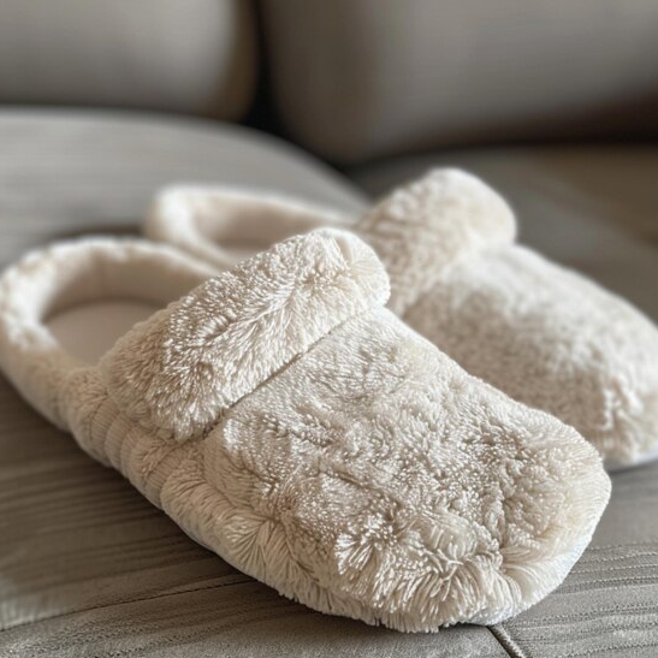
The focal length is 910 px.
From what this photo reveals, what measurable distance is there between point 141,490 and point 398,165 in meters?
0.75

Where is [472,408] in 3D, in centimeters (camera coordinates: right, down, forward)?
(7, 4, 45)

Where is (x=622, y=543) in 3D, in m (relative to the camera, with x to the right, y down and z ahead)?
(0.16, 0.12, 0.51)

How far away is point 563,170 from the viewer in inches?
44.1

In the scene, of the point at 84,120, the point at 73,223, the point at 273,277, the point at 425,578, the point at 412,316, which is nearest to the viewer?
the point at 425,578

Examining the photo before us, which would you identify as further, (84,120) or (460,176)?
(84,120)

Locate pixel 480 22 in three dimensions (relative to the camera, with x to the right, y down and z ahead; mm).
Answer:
(181, -366, 1083)

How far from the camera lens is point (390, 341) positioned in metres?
0.47

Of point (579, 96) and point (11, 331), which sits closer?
point (11, 331)

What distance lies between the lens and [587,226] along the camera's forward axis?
3.27ft

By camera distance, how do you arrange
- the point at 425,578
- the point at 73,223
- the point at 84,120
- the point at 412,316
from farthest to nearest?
the point at 84,120 > the point at 73,223 > the point at 412,316 > the point at 425,578

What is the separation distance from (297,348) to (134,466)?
11 cm

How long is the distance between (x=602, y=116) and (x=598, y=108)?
0.01 metres

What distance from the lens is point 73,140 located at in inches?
37.5

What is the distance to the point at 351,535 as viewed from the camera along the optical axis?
0.40m

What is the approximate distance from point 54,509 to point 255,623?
15cm

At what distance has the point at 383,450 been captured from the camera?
43cm

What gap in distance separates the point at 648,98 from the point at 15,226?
815 mm

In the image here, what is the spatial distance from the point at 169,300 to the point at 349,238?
0.73 ft

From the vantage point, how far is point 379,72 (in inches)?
42.3

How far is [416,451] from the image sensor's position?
43 cm

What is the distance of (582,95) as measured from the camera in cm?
116

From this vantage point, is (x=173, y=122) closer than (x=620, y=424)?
No
